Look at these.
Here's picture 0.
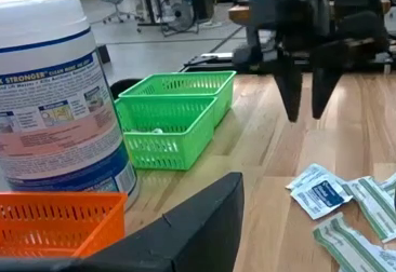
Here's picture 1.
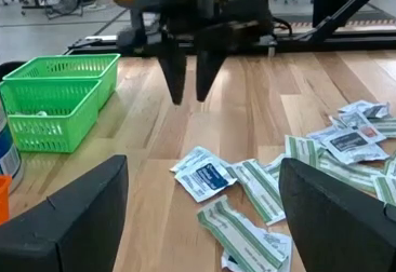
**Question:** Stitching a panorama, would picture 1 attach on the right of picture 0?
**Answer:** yes

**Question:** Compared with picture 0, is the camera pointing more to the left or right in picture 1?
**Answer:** right

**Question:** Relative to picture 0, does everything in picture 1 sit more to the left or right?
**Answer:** left

